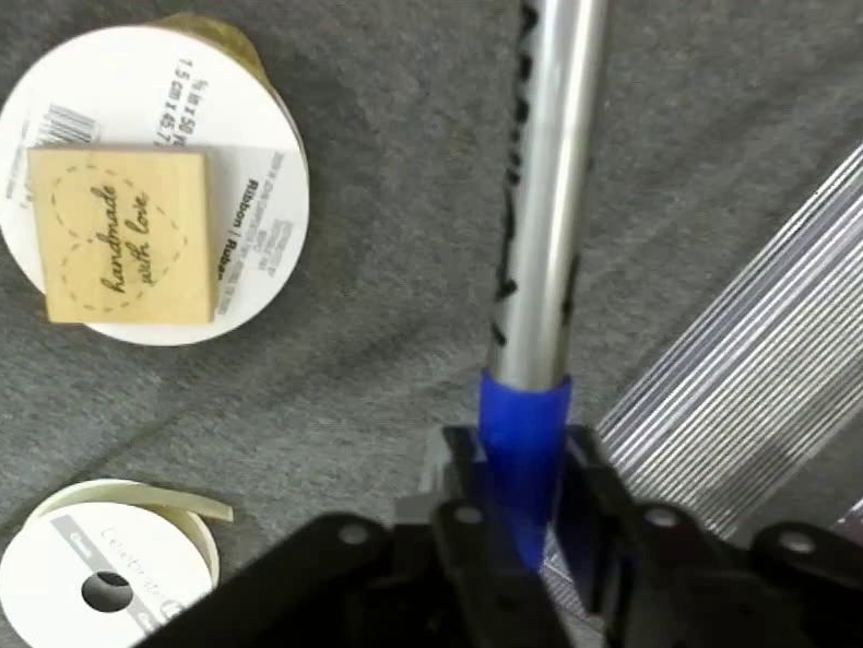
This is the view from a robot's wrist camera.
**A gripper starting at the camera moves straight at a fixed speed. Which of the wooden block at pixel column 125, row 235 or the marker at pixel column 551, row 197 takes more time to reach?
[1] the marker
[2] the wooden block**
[2] the wooden block

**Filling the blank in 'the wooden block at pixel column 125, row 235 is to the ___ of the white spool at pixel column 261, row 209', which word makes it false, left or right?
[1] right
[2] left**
[1] right

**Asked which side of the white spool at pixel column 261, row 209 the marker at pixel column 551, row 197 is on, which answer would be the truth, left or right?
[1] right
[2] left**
[1] right

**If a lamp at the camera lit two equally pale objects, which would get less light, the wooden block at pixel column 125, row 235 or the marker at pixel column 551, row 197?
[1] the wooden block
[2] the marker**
[1] the wooden block

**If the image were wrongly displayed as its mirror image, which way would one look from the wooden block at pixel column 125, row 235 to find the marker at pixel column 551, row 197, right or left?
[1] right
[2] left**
[2] left

